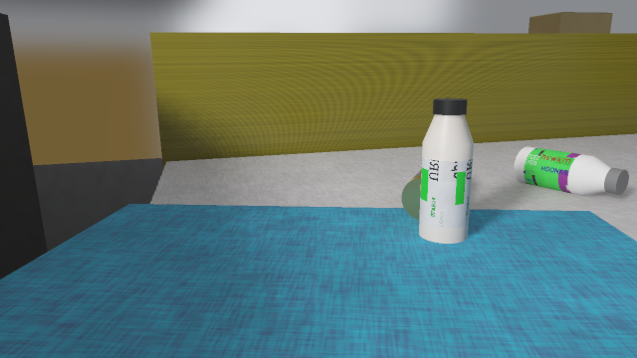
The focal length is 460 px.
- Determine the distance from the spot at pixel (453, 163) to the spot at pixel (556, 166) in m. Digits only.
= 0.245
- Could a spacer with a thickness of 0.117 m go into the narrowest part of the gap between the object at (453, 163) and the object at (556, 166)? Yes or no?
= Yes
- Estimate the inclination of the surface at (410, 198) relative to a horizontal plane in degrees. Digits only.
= 90
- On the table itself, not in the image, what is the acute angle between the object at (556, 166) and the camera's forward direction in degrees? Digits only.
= 33
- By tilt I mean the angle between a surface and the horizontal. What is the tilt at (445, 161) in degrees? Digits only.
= 89
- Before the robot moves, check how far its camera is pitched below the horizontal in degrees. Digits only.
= 14
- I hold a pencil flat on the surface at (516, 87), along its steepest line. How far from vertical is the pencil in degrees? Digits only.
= 0
